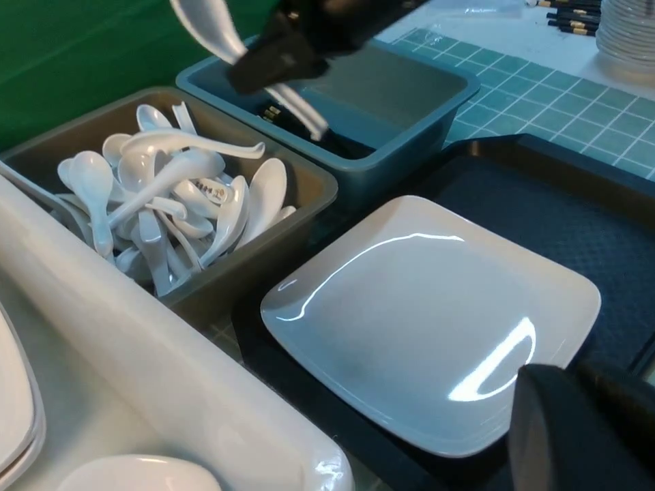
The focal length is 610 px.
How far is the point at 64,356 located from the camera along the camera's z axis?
1.784ft

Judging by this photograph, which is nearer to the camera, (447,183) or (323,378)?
(323,378)

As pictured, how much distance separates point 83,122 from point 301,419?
468mm

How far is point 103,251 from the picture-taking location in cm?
52.6

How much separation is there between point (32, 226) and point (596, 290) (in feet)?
1.531

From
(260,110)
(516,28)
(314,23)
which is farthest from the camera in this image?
(516,28)

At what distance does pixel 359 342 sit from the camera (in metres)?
0.538

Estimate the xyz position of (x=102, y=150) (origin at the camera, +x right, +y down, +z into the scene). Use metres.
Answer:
(-0.250, -0.106, 0.686)

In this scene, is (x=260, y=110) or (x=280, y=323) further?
(x=260, y=110)

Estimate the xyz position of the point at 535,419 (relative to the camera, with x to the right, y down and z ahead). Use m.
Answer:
(0.034, 0.028, 0.100)

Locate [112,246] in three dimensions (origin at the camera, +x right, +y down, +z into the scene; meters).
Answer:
(-0.191, 0.001, 0.548)

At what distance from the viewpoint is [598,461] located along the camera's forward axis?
0.281 feet

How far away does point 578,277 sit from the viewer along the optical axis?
55.9 cm

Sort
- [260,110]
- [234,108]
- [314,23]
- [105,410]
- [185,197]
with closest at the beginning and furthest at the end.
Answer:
[314,23] → [105,410] → [185,197] → [234,108] → [260,110]

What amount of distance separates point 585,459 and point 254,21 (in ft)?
2.643

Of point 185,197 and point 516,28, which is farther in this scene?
point 516,28

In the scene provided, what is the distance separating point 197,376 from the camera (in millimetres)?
367

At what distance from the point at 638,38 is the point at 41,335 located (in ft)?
2.629

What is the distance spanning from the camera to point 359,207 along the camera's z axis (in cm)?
67.0

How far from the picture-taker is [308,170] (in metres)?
0.598

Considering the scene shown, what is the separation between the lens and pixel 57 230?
455 mm

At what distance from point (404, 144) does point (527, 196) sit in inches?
6.28

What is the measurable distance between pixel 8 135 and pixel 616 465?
2.191 ft
